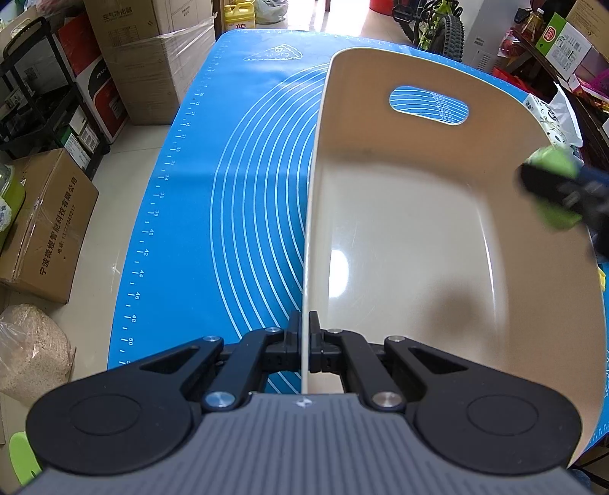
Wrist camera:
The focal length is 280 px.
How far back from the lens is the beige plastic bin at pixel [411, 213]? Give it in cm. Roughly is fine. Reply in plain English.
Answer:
The camera is separated from the beige plastic bin at pixel [411, 213] by 26 centimeters.
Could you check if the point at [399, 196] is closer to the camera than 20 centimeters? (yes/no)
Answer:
no
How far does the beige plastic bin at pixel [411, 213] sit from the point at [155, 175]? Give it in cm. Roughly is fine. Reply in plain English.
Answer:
The segment joining the point at [155, 175] and the beige plastic bin at pixel [411, 213] has a length of 26 centimeters.
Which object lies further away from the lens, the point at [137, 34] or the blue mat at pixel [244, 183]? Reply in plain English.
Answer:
Of the point at [137, 34] and the blue mat at pixel [244, 183], the one farther from the camera is the point at [137, 34].
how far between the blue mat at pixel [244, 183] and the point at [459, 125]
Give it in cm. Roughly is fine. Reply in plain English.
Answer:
Measured point to point, the blue mat at pixel [244, 183] and the point at [459, 125] are 22 centimeters apart.
